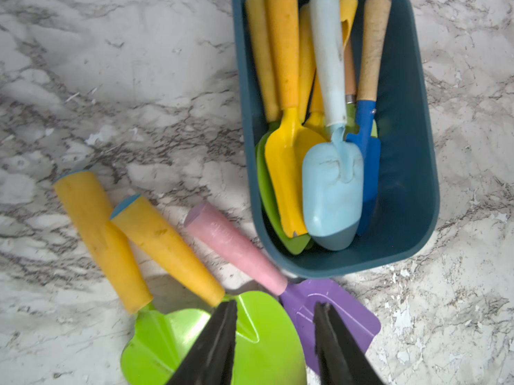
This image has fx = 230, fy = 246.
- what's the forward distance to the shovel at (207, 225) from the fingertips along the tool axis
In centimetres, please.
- 8.0 centimetres
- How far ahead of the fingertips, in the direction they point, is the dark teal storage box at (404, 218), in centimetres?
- 11.8 centimetres
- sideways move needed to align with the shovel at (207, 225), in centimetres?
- 5.0 centimetres to the left
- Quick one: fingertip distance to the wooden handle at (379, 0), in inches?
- 9.8 inches
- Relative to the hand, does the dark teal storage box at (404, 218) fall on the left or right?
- Right
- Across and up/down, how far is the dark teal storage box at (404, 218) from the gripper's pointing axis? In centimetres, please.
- 12.2 centimetres to the right, then 3.9 centimetres down
